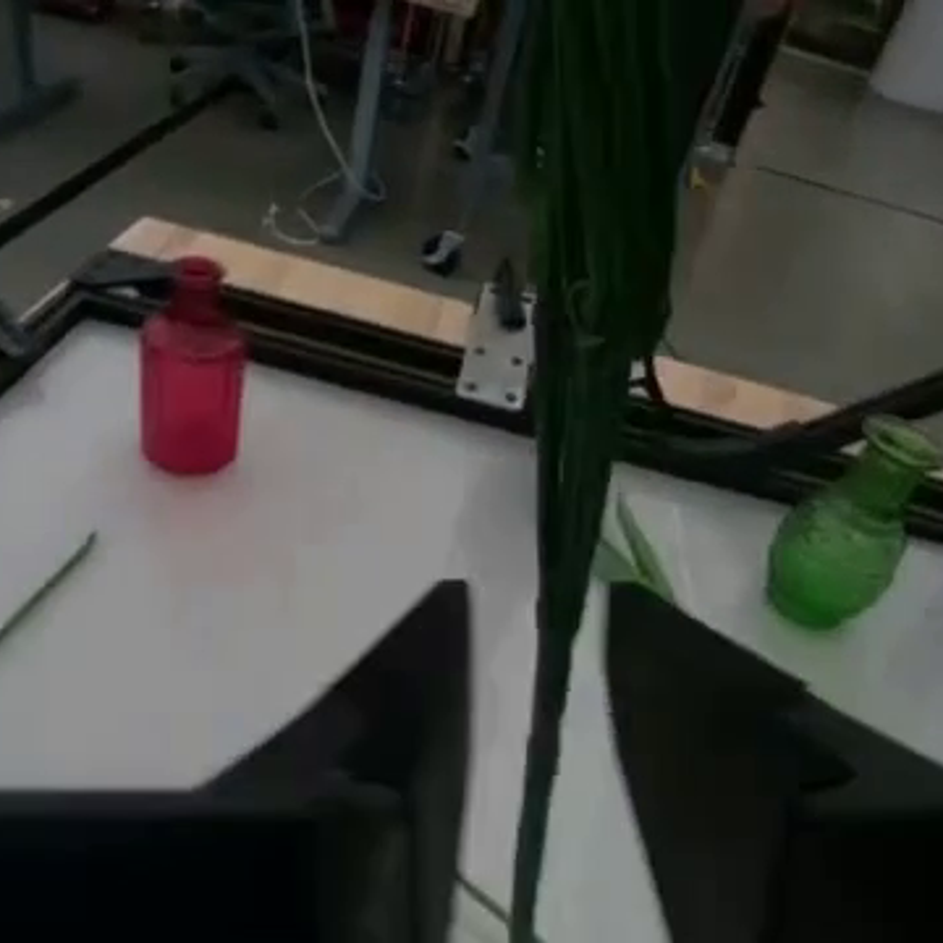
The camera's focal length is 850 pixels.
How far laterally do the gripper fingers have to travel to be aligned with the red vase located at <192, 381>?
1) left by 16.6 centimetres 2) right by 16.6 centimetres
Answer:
1
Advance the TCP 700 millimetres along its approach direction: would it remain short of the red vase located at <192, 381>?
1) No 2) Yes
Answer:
1
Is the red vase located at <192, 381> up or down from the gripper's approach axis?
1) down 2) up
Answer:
1
